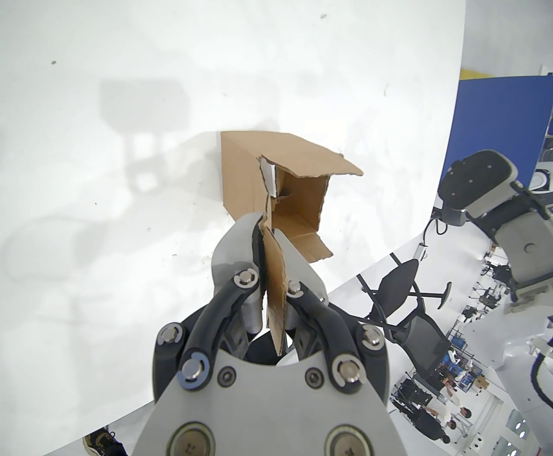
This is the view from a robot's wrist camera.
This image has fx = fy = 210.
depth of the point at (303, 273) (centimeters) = 9.5
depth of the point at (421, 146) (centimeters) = 43.4
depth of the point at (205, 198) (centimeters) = 23.5
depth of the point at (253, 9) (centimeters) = 18.9
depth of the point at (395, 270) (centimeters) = 135.3
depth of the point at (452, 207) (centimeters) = 19.3
